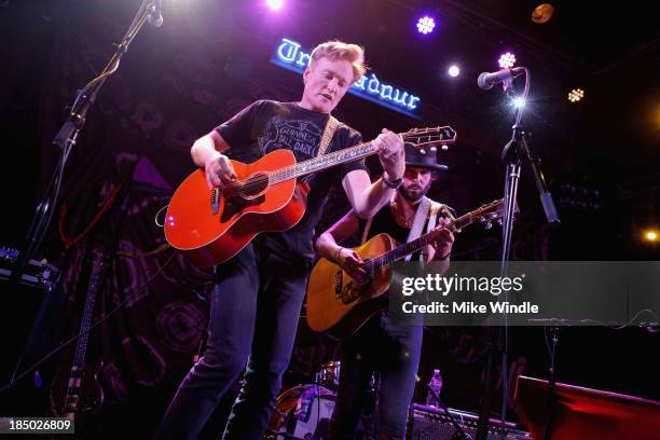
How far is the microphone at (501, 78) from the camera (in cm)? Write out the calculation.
Edges: (477, 77), (525, 71)
Physical span across the view ~ 34.0 cm
Span in the image = sqrt((525 - 477)**2 + (77 - 71)**2) = 48 px
Focal length ~ 460 px
Depth = focal length * physical span / span in the image = 460 * 34.0 / 48 = 325.8 cm
